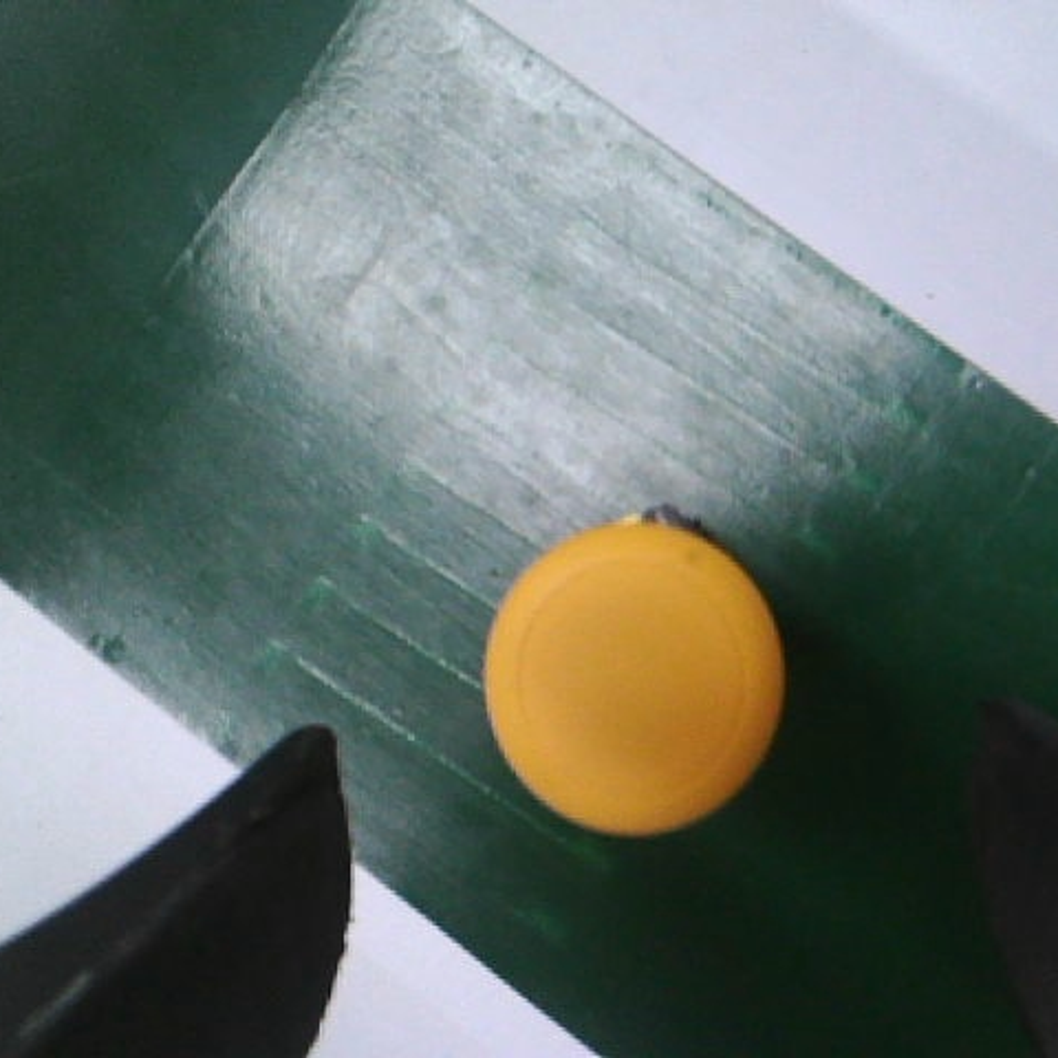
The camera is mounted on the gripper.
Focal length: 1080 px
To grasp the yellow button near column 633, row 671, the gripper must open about four centimetres.
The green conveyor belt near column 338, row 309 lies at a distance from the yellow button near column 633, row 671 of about ten centimetres.
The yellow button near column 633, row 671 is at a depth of fifteen centimetres.
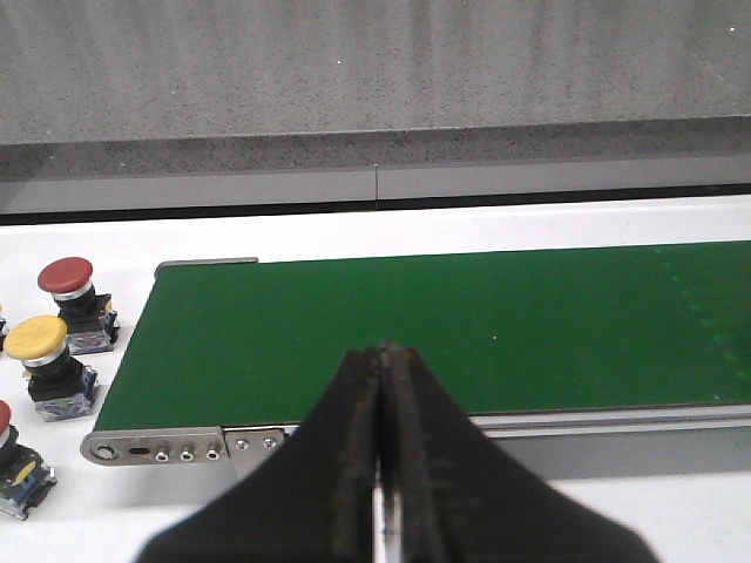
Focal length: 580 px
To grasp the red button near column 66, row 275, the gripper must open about four centimetres.
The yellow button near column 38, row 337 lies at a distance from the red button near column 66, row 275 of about six centimetres.
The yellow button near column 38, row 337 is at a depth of thirty-eight centimetres.
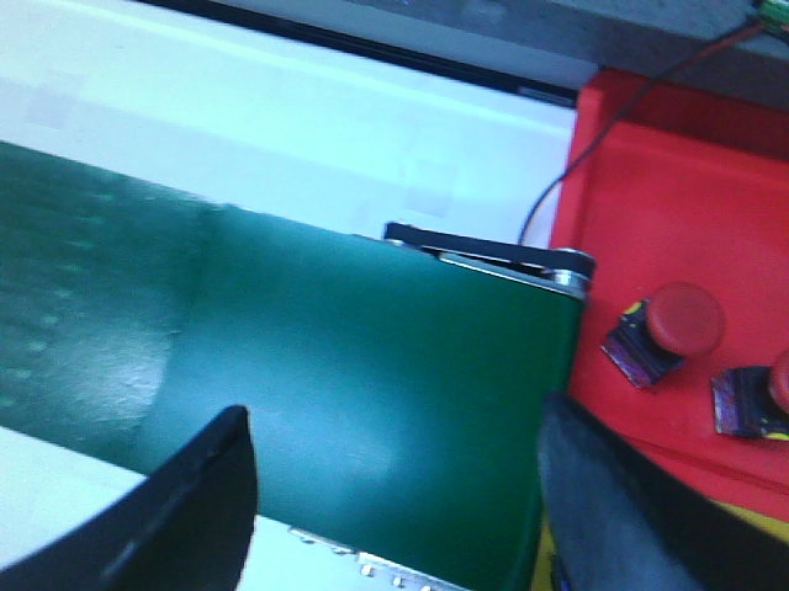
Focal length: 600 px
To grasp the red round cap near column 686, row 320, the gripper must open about four centimetres.
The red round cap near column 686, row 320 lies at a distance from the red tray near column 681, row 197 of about thirteen centimetres.
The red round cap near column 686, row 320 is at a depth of thirty centimetres.
